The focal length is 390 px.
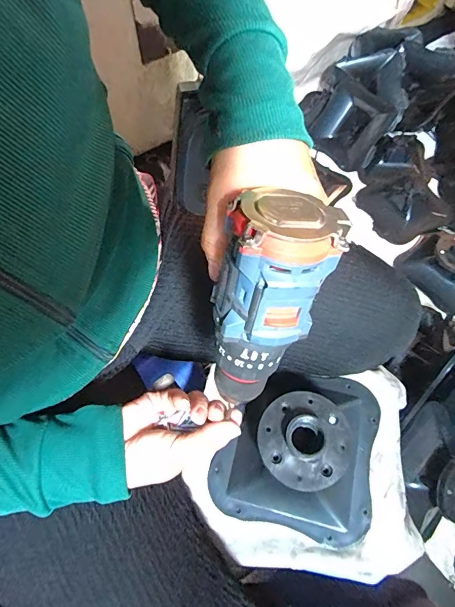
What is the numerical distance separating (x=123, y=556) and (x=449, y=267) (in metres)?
0.80

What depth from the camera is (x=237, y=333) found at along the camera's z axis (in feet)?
0.74

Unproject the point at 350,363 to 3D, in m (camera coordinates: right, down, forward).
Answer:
(0.146, 0.071, 0.458)

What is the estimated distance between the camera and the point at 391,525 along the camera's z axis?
43.1 centimetres

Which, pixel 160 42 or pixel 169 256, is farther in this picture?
pixel 160 42

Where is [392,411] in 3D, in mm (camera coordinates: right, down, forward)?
(204, 133, 481)

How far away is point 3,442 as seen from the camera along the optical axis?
29.8 cm

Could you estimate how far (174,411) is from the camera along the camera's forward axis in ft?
1.15

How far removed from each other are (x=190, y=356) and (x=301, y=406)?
0.15 m

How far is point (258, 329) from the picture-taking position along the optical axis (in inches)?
8.42

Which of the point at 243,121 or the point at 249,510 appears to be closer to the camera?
the point at 243,121

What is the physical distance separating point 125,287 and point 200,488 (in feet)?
0.83

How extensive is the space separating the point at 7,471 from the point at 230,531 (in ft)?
0.82

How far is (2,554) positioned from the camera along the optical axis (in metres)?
0.31

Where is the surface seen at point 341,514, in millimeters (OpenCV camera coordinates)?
(126, 233, 429)

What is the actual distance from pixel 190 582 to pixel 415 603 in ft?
1.35

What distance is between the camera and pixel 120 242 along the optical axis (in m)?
0.32

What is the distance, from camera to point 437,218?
948 mm

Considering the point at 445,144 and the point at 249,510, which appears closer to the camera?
the point at 249,510

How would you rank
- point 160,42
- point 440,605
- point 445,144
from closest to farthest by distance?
point 440,605 → point 160,42 → point 445,144

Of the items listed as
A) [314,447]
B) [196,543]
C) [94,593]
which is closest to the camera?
[94,593]

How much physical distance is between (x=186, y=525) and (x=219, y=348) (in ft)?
0.70

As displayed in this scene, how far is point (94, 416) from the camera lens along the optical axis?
0.33 m
